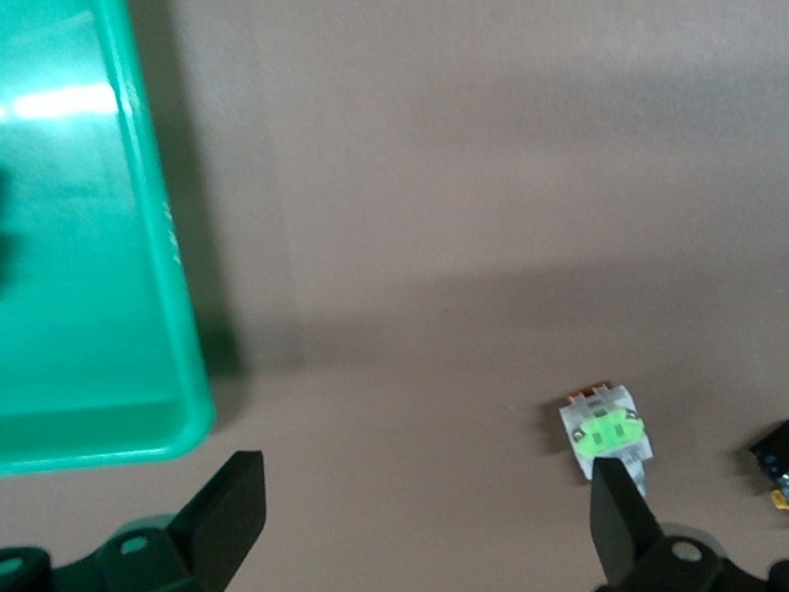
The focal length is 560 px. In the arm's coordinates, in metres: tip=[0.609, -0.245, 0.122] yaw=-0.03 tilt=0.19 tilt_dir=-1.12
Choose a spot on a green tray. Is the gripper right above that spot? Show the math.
Green tray: at (104, 383)
Where the gripper would land: (421, 335)
Error right in the image ≈ -0.162 m
Error up in the image ≈ -0.018 m
Image right, in the arm's axes = (cos(yaw), sin(yaw)) = (cos(-0.03), sin(-0.03)) = (1.000, -0.030)
Image up, in the arm's axes = (-sin(yaw), cos(yaw)) = (0.030, 1.000)
Move = error right × image right + error up × image up = -0.162 × (1.000, -0.030) + (-0.018) × (0.030, 1.000) = (-0.163, -0.013) m
Target = tip + move = (0.609, -0.245) + (-0.163, -0.013) = (0.446, -0.258) m
Distance to move = √((-0.163)² + (-0.013)²) = 0.164 m
Lined up (within 0.02 m)? 0.164 ≥ 0.02, so no
